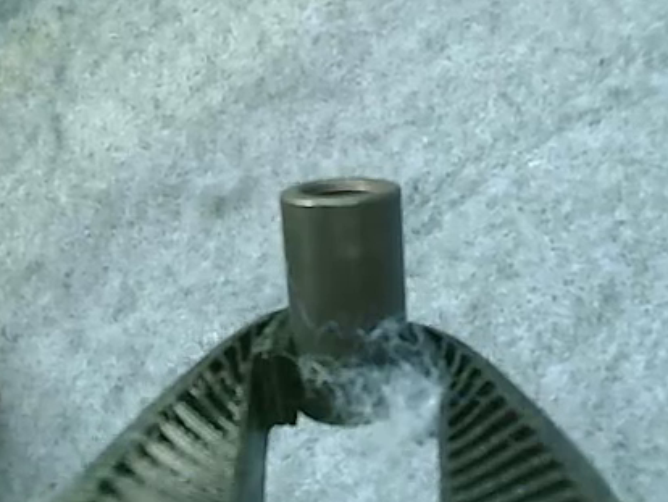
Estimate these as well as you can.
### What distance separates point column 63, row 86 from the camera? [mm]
235

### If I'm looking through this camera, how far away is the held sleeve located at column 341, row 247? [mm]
102

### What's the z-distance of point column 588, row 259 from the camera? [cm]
16.0

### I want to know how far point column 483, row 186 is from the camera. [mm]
173

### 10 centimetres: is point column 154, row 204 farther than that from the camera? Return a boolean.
true

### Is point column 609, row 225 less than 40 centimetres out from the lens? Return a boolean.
true

